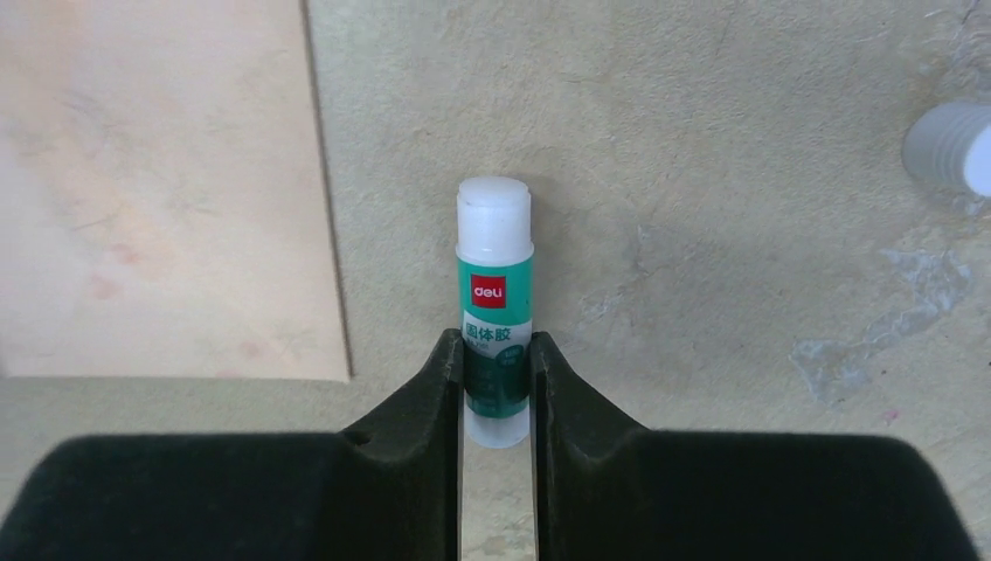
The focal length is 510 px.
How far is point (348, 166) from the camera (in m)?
0.139
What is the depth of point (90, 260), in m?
0.151
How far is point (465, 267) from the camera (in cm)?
12.4
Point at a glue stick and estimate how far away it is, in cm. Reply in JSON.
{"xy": [493, 198], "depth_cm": 11.7}
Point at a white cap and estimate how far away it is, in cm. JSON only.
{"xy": [948, 140], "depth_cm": 12.1}
